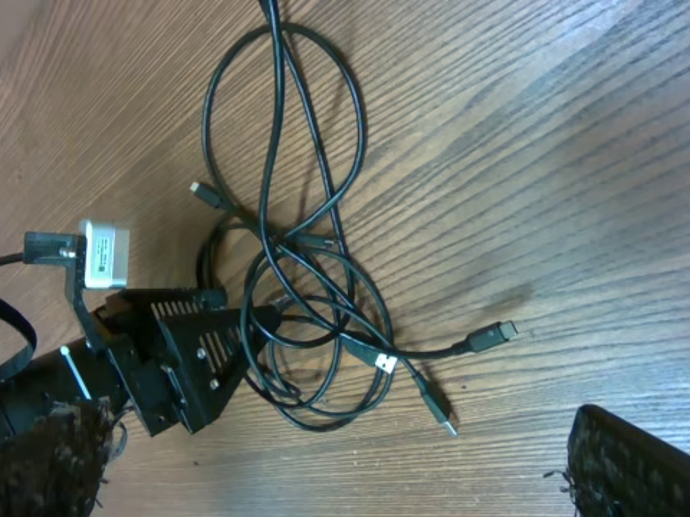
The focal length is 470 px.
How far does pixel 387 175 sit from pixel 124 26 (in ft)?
0.822

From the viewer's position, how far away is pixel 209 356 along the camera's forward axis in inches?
11.07

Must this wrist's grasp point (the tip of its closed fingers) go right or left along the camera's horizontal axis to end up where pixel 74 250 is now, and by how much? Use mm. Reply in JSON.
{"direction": "left", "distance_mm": 156}

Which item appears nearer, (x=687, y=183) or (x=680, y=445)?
(x=687, y=183)

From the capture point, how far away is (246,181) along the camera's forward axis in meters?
0.350

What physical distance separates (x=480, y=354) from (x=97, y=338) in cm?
23.4

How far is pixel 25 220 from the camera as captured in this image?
526 mm

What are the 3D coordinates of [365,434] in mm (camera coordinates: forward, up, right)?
(365, -138, 16)

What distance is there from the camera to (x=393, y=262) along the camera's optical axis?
0.308 meters

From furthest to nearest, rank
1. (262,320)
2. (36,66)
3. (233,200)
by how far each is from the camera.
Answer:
(36,66), (233,200), (262,320)

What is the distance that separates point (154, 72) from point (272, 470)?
0.361m

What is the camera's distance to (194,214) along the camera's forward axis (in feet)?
1.267

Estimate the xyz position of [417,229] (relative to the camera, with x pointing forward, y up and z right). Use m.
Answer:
(0.293, 0.018, 0.046)

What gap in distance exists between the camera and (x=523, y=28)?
23.2 cm

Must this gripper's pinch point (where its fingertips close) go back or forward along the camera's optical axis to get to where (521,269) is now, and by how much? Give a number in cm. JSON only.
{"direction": "forward", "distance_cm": 17.3}

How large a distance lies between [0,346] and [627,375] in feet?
2.487

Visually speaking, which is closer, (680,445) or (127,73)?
(680,445)

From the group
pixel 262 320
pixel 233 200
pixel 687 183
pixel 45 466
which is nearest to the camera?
pixel 45 466

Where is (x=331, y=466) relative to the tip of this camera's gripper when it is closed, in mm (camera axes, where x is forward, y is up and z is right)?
(300, -142, -11)

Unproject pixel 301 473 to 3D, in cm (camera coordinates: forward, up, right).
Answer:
(41.6, -19.2, -3.9)

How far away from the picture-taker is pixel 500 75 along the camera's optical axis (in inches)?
9.60

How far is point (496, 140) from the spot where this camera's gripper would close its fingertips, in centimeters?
20.6

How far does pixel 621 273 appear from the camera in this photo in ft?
0.798

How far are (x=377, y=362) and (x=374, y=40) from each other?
0.206m

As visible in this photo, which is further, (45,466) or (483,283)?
(483,283)

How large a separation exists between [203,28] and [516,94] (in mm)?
222

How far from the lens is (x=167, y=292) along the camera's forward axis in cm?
36.1
